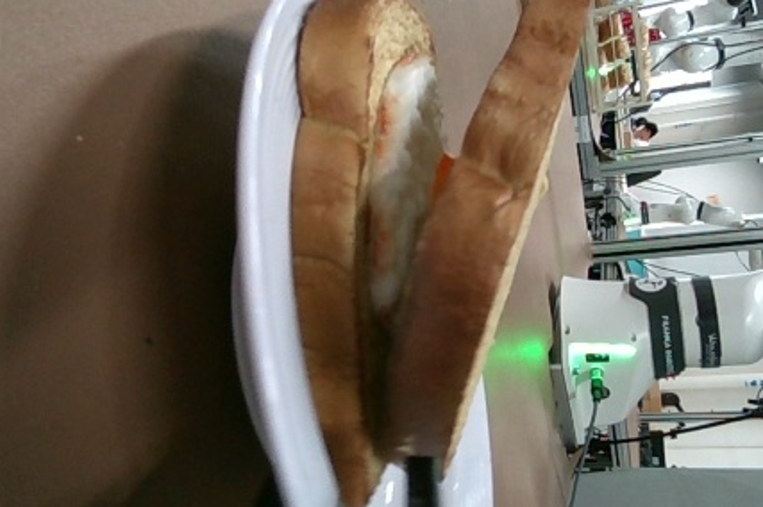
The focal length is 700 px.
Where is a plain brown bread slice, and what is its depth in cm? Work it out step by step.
Position in the image: (479, 215)
Edges: (437, 197), (527, 226)
Apparent size = √((527 − 437)² + (226 − 197)²) = 95 px
Real size ≈ 1.9 cm
Distance = focal length × real size ÷ apparent size = 700 × 1.9 ÷ 95 = 14.0 cm
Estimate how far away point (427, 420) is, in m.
0.144
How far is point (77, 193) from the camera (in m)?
0.148
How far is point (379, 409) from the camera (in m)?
0.154
